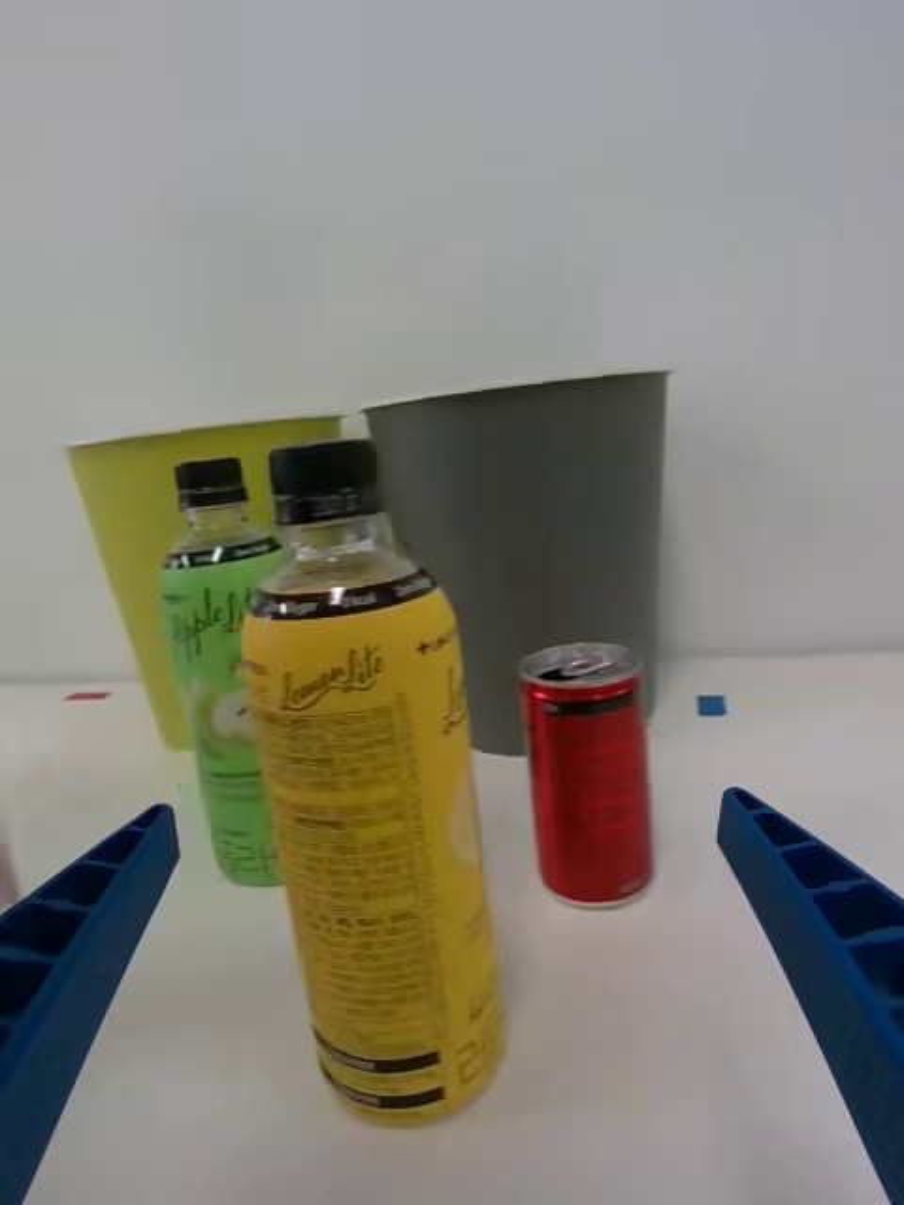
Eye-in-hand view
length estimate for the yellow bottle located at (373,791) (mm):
205
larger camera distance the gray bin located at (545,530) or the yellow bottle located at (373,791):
gray bin
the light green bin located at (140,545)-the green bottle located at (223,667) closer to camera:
green bottle
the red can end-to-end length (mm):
113
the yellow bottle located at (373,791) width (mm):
59
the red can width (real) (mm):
49
